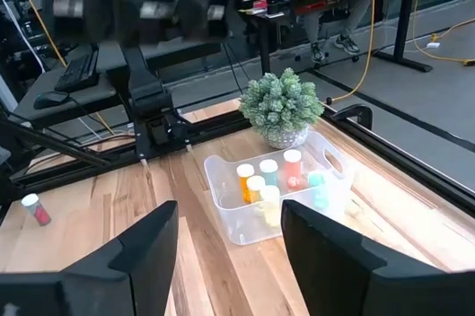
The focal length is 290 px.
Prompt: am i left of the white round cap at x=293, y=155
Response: yes

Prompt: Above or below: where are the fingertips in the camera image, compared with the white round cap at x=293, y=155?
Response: below

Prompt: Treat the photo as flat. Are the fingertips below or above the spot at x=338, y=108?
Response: below

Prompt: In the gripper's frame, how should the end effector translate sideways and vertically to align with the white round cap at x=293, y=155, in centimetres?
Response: right: 12.7 centimetres and down: 10.0 centimetres

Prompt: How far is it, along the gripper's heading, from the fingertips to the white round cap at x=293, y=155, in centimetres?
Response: approximately 34.2 centimetres

